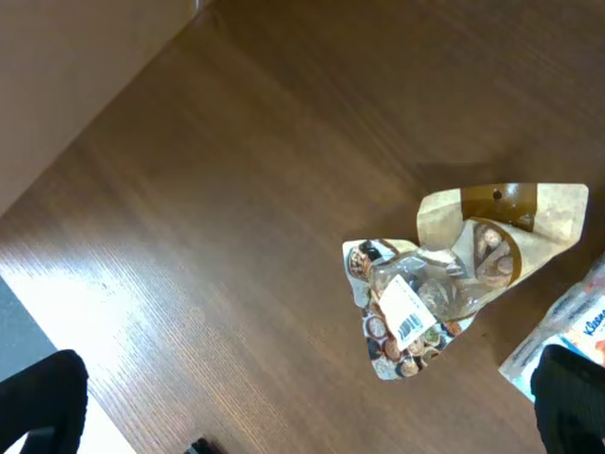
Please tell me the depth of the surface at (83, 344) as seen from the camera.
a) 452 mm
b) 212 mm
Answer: a
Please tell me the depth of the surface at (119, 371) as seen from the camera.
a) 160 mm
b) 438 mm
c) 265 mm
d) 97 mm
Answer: b
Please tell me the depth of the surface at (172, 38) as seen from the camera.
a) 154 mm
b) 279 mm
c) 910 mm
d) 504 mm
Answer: d
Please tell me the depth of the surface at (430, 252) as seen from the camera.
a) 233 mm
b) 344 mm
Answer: b
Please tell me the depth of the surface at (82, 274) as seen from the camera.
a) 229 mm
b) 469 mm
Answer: b
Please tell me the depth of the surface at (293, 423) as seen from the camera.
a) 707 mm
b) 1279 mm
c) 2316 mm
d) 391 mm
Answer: d
